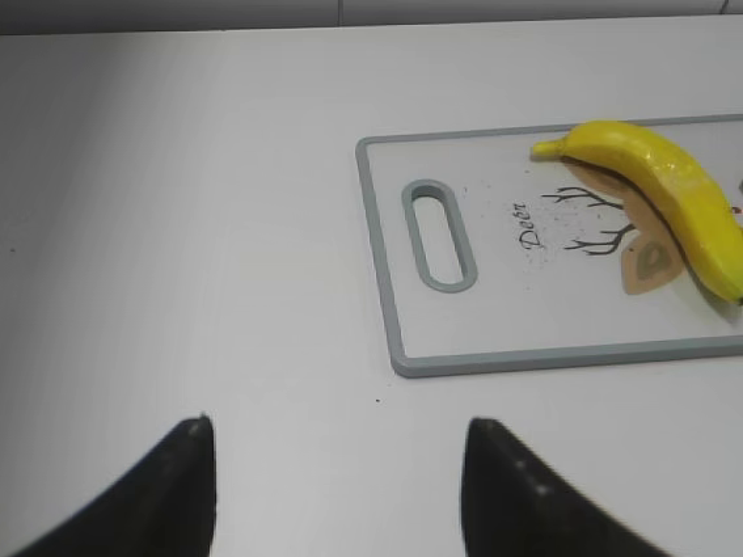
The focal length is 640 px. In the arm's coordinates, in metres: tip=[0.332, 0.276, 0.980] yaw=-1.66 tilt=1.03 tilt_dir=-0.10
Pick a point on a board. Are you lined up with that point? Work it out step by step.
Board: pixel (520, 358)
Where the gripper would land if lowered vertically: below the image
Error right in the image ≈ 0.117 m
Error up in the image ≈ 0.166 m
Image right, in the arm's axes = (cos(yaw), sin(yaw)) = (cos(-1.66), sin(-1.66)) = (-0.089, -0.996)
Image up, in the arm's axes = (-sin(yaw), cos(yaw)) = (0.996, -0.089)
Move = error right × image right + error up × image up = 0.117 × (-0.089, -0.996) + 0.166 × (0.996, -0.089) = (0.155, -0.131) m
New position = tip + move = (0.332, 0.276) + (0.155, -0.131) = (0.487, 0.145) m
Length of the move = √(0.155² + (-0.131)²) = 0.203 m
Lined up (within 0.02 m)? 0.203 ≥ 0.02, so no
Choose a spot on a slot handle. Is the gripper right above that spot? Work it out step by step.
Slot handle: pixel (440, 235)
Where the gripper would land if lowered vertically: below the image
Error right in the image ≈ 0.080 m
Error up in the image ≈ 0.273 m
Image right, in the arm's axes = (cos(yaw), sin(yaw)) = (cos(-1.66), sin(-1.66)) = (-0.089, -0.996)
Image up, in the arm's axes = (-sin(yaw), cos(yaw)) = (0.996, -0.089)
Move = error right × image right + error up × image up = 0.080 × (-0.089, -0.996) + 0.273 × (0.996, -0.089) = (0.265, -0.104) m
New position = tip + move = (0.332, 0.276) + (0.265, -0.104) = (0.597, 0.172) m
Length of the move = √(0.265² + (-0.104)²) = 0.285 m
Lined up (within 0.02 m)? 0.285 ≥ 0.02, so no
